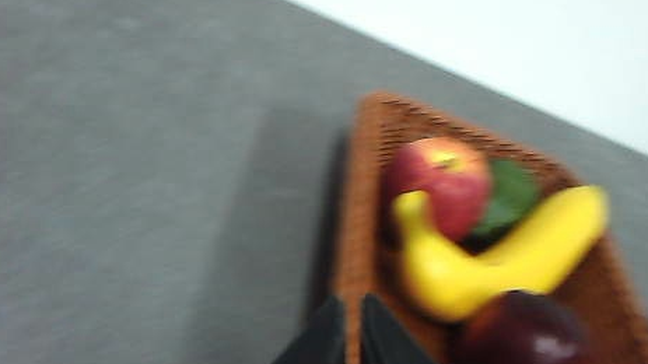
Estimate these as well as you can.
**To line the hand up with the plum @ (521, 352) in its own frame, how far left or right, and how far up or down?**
Right: 0.081 m, then down: 0.126 m.

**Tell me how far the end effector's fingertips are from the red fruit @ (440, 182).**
0.265 m.

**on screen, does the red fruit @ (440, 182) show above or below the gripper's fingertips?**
Above.

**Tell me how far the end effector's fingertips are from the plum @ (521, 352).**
0.215 m.

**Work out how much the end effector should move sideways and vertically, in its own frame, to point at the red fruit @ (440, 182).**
Right: 0.051 m, then down: 0.075 m.

